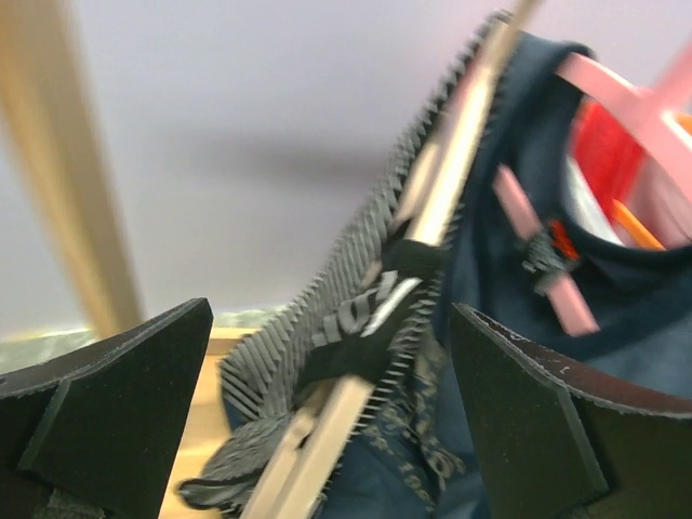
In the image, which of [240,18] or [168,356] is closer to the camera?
[168,356]

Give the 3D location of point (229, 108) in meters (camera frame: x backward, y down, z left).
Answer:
(-0.390, -0.142, 0.106)

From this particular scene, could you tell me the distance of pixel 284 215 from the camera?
0.51 meters

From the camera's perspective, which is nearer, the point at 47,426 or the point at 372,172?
the point at 47,426

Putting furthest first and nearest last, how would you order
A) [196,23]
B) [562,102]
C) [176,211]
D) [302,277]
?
[302,277]
[176,211]
[196,23]
[562,102]

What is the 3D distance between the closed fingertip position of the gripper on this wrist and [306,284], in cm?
48.8

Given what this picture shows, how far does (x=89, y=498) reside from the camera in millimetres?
83

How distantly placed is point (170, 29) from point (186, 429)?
0.42 m

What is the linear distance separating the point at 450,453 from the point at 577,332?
0.20 metres

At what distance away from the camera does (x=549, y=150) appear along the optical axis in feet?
0.92

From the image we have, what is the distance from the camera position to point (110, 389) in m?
0.09

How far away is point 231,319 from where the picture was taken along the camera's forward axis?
613 millimetres

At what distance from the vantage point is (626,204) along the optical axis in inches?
14.13

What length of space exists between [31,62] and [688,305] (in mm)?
263

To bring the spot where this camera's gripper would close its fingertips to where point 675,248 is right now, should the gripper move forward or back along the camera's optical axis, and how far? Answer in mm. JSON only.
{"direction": "forward", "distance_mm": 39}

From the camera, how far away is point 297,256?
0.58 metres

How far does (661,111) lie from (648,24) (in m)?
0.36

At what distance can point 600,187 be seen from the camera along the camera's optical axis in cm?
36.3

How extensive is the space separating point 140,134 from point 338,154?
199 mm

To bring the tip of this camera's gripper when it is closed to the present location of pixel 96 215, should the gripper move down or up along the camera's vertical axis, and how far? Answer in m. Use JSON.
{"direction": "up", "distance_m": 0.041}

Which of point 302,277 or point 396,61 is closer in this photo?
point 396,61

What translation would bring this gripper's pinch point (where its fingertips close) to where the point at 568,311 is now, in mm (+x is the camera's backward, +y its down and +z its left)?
(-93, 11, -135)

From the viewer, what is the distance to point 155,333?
0.355 ft

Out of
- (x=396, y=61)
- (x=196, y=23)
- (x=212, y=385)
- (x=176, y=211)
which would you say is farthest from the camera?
(x=212, y=385)

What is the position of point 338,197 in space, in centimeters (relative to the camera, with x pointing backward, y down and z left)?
(-51.7, -7.9, 0.7)

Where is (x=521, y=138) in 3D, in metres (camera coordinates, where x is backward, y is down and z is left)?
(-0.298, -0.087, -0.125)

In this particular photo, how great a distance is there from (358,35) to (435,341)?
0.29m
